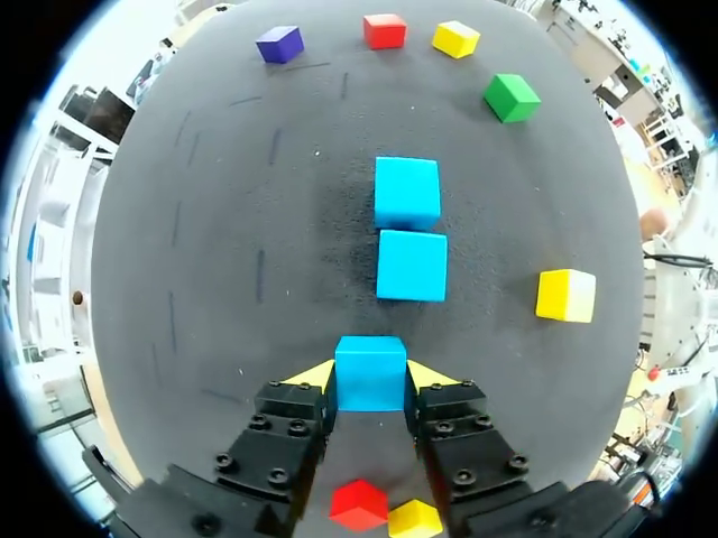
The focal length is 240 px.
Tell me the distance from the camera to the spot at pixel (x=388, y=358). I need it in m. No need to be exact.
0.10 metres.
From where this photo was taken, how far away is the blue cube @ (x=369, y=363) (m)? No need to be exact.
0.10 metres.
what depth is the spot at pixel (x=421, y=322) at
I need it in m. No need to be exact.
0.13 metres.
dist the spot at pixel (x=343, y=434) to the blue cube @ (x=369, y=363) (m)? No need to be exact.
0.07 metres.
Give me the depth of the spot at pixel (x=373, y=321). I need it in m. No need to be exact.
0.13 metres.
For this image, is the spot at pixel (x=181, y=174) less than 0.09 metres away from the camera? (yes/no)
No.
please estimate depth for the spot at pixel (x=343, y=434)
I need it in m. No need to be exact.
0.12 metres.
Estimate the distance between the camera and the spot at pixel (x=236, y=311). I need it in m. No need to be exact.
0.13 metres.
